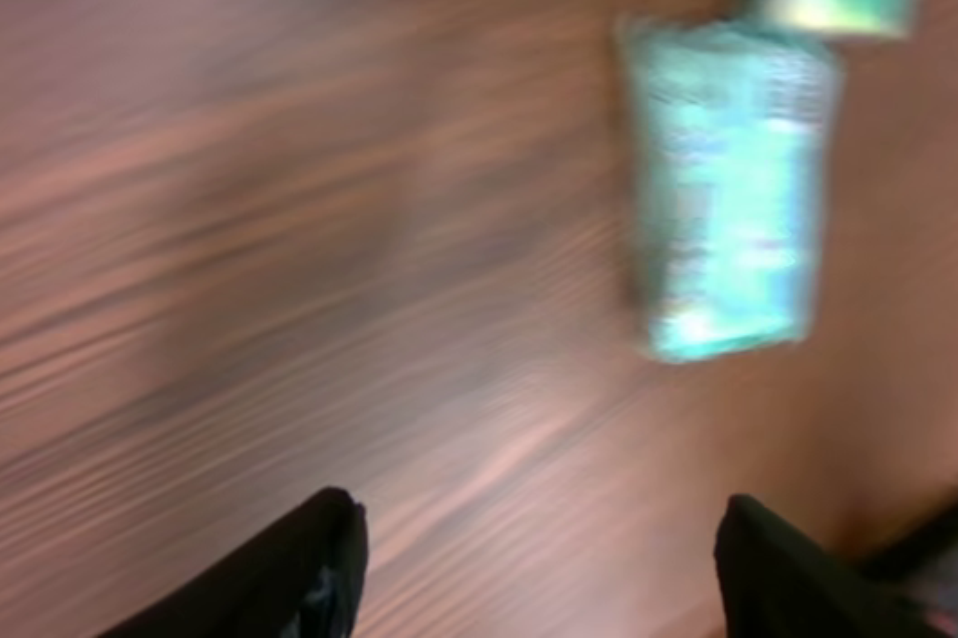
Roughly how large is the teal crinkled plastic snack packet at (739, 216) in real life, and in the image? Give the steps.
Physical span ≈ 12.5 cm
Opposite edges: (728, 23), (748, 347)
Span in the image = √((748 − 728)² + (347 − 23)²) = 325 px
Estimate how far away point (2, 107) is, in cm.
15.3
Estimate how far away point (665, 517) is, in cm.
29.1
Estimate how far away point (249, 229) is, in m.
0.183
